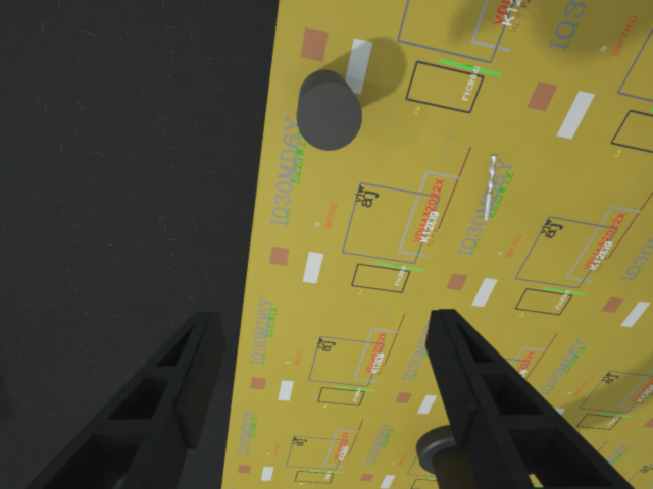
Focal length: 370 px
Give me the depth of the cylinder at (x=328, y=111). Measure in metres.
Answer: 0.220 m
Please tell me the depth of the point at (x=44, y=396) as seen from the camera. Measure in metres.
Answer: 1.317 m
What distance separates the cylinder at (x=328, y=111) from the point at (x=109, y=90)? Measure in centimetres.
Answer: 82.1 cm
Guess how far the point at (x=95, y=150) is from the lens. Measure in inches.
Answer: 35.2 in
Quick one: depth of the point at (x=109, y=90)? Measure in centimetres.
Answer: 83.0 cm
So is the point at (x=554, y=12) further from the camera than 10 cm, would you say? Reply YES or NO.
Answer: YES
